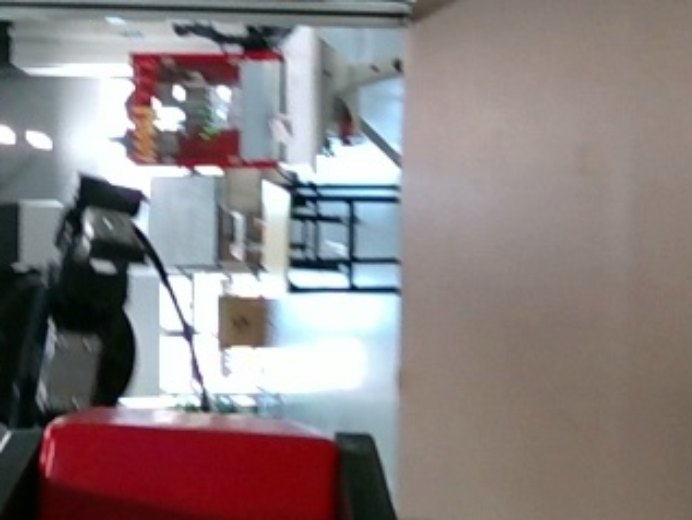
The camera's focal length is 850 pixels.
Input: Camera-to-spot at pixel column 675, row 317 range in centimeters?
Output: 72
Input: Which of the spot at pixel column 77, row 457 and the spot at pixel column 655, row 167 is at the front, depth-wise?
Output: spot at pixel column 77, row 457
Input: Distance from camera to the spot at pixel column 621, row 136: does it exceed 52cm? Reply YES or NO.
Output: YES
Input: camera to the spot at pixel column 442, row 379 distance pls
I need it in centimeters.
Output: 134
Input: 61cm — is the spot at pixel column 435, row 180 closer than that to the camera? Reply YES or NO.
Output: NO
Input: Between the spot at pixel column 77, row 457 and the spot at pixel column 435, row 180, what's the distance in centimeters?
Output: 122
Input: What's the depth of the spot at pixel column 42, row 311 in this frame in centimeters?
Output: 54
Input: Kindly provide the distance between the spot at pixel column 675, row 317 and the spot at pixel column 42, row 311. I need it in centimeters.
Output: 50
